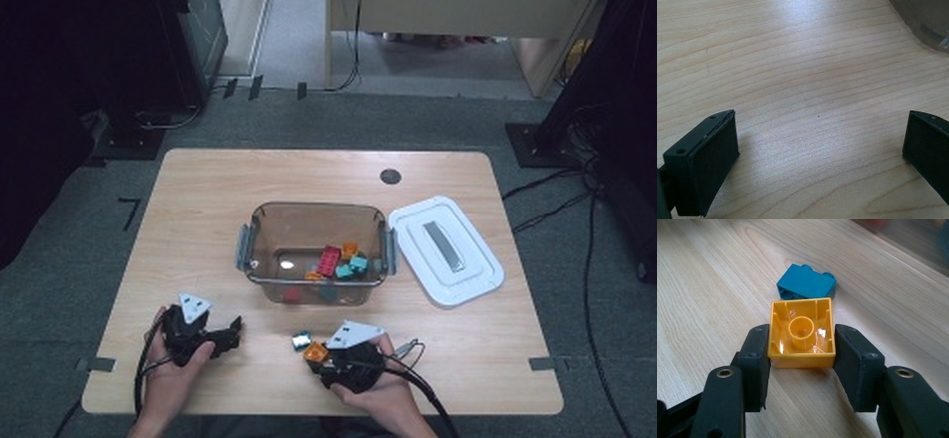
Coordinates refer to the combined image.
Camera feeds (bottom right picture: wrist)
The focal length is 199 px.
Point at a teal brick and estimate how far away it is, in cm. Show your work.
Location: (805, 283)
Opposite edges: (777, 281), (836, 281)
Size in pixels = 836 − 777 = 59 px
Real size ≈ 3.5 cm
Depth = focal length × real size / size in pixels = 199 × 3.5 / 59 = 11.8 cm
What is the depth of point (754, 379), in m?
0.072
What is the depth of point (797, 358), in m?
0.085
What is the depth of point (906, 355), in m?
0.105
